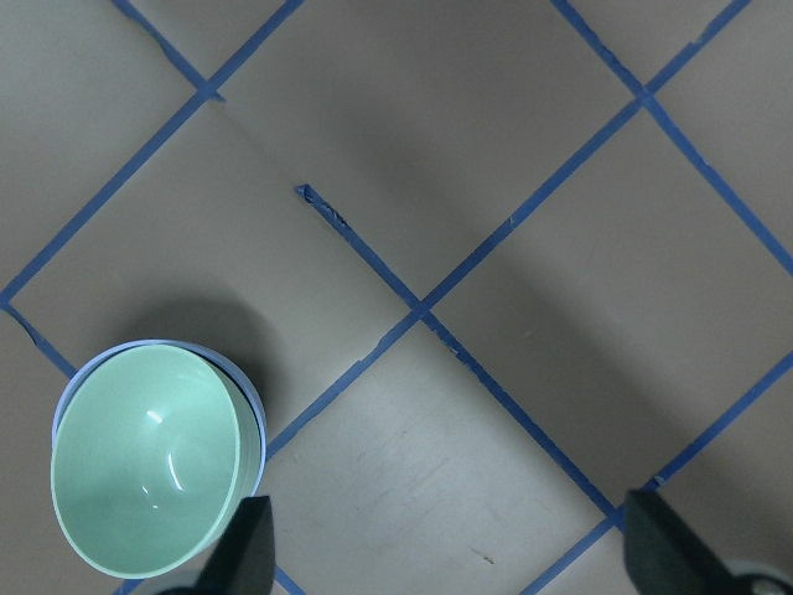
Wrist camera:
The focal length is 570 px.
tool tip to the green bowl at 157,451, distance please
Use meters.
Roughly 0.365m.
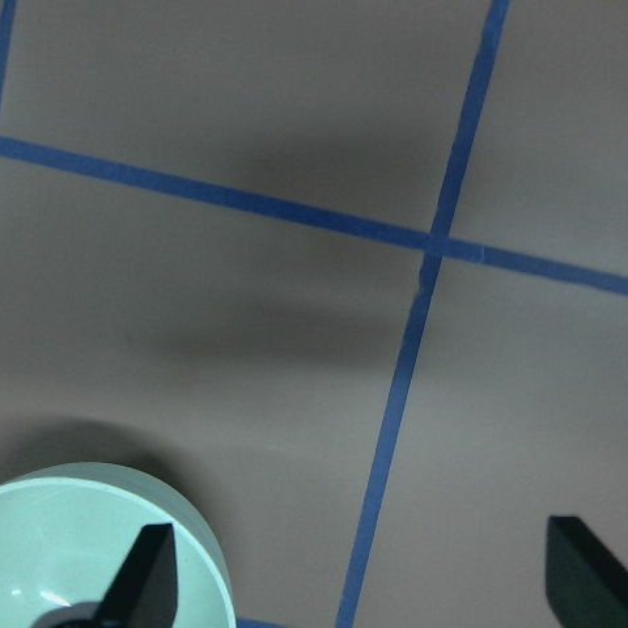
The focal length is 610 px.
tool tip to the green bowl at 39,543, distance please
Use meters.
Roughly 0.227m.
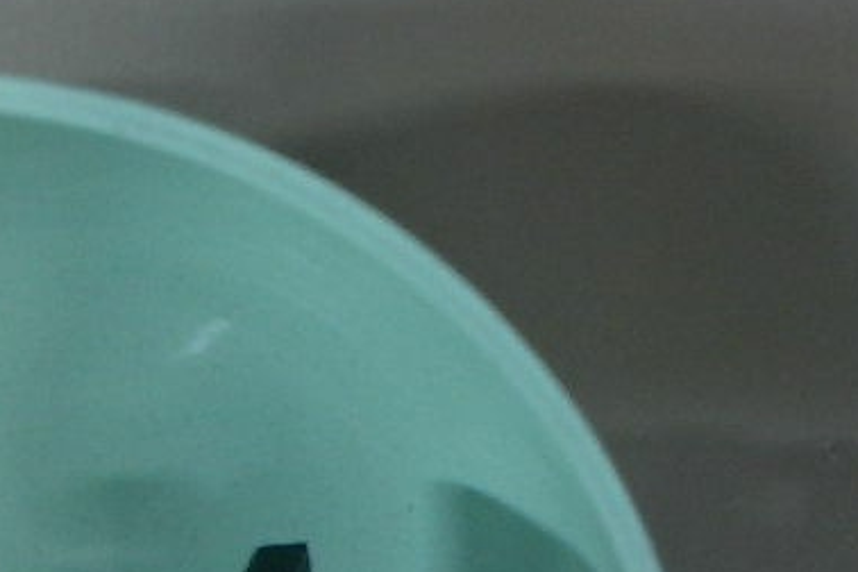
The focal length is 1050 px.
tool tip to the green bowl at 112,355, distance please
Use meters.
Roughly 0.082m.
